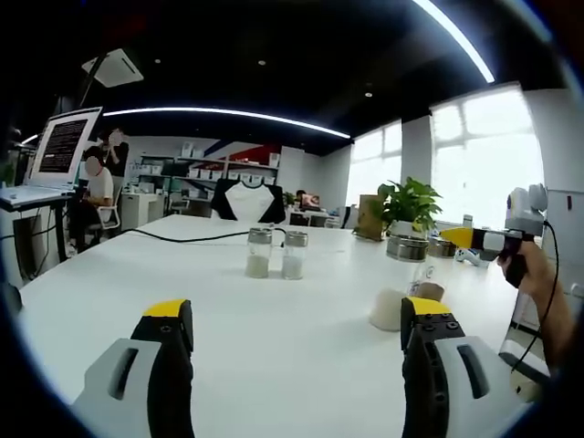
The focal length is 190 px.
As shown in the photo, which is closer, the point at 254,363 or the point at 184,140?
the point at 254,363

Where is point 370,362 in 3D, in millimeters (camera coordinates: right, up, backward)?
(73, -145, -141)

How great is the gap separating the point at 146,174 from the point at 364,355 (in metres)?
5.69

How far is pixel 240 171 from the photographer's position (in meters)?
4.79

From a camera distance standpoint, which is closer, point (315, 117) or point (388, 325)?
point (388, 325)

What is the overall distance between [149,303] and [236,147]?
206.10 inches

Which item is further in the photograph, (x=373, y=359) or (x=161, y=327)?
(x=373, y=359)

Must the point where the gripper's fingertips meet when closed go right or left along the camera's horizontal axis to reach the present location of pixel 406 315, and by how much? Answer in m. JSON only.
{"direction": "right", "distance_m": 0.069}

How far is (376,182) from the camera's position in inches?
135.81

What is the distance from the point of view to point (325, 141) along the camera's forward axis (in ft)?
16.79

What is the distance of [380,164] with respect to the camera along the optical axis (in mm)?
3368

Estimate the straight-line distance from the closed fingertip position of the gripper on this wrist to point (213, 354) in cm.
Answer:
10.8

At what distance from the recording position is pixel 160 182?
4.04m

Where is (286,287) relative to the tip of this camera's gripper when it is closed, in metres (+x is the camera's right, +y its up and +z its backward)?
(-0.018, -0.072, -0.193)

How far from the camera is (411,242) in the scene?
19.3 centimetres

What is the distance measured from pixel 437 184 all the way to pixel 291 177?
377.9 cm

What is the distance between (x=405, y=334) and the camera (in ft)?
0.27

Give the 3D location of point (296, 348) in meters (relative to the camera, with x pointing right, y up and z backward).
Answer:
(-0.002, -0.134, -0.164)

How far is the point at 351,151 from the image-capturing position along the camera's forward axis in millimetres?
4258

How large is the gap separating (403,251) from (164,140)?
5.79 metres

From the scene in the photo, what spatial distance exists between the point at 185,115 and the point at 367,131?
4242 millimetres

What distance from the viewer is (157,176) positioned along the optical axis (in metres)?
3.95

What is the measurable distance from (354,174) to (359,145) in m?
0.70

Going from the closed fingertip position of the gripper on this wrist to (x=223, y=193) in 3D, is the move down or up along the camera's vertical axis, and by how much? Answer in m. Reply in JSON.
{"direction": "up", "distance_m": 0.193}

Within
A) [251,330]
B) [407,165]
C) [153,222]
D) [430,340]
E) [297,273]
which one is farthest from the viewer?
[407,165]

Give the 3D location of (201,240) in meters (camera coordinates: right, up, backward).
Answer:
(-0.278, -0.068, -0.503)

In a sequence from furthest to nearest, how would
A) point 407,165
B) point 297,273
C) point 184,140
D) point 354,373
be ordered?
point 184,140 → point 407,165 → point 297,273 → point 354,373
